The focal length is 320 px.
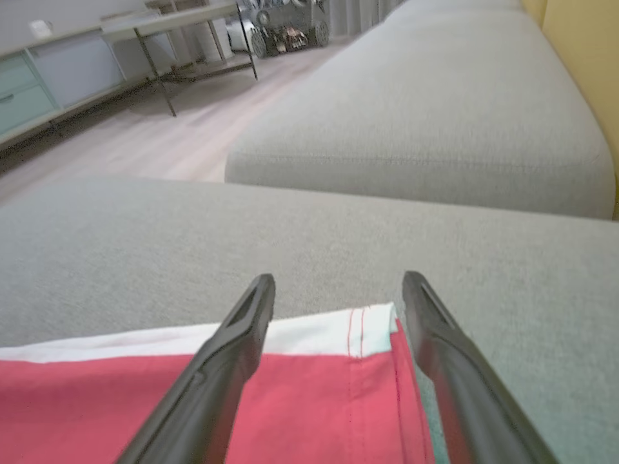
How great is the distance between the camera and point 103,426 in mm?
132

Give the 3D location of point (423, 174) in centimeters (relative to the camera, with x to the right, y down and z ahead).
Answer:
(14.4, -7.2, 39.8)

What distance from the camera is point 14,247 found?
32.0 cm

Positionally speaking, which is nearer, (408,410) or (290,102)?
(408,410)

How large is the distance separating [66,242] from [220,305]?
0.202 metres

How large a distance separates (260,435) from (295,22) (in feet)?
11.127

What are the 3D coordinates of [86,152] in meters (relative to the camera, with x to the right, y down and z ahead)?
(-1.159, -0.412, 1.757)

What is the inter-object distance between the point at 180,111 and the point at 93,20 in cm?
101.1

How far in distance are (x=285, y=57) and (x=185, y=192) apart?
9.444 ft

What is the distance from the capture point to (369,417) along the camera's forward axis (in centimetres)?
10.8

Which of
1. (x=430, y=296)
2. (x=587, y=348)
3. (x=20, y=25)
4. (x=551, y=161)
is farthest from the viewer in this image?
(x=20, y=25)

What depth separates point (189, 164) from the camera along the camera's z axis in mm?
1388

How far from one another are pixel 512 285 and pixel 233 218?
21.8 centimetres

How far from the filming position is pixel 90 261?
10.50 inches

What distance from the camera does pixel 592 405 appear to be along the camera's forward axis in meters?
0.111

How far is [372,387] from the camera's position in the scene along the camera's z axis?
115 millimetres

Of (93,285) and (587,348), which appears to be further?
(93,285)

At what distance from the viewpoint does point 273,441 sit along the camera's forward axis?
0.362 feet

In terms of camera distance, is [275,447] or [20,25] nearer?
[275,447]

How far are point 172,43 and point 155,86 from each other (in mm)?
360

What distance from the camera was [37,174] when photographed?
5.397 ft

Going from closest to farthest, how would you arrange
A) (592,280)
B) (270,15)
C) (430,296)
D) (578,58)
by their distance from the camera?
(430,296) < (592,280) < (578,58) < (270,15)

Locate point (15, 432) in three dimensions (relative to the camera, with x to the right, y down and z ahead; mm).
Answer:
(-131, 89, 138)
